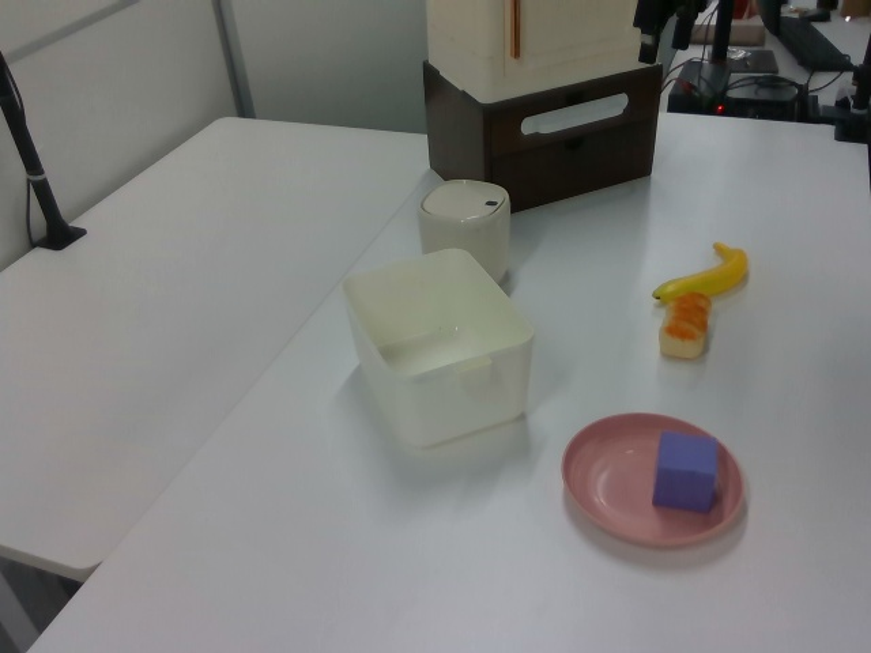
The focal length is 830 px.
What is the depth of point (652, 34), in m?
1.026
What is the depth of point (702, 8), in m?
1.095
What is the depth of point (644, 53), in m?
1.046
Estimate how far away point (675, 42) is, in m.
1.114
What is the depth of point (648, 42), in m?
1.034
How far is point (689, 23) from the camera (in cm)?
109.2
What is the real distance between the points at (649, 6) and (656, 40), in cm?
4.9
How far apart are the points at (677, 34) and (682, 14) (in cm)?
2.6
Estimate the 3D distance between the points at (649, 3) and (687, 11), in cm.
12.2
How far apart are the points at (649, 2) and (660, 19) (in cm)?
3.3
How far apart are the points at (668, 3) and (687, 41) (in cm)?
9.4
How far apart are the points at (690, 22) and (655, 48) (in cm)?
9.8
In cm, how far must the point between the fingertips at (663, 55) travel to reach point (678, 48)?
4.3
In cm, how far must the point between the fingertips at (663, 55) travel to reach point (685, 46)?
4.4
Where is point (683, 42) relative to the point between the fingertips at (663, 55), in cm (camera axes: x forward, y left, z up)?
1.9, -3.3, 2.3
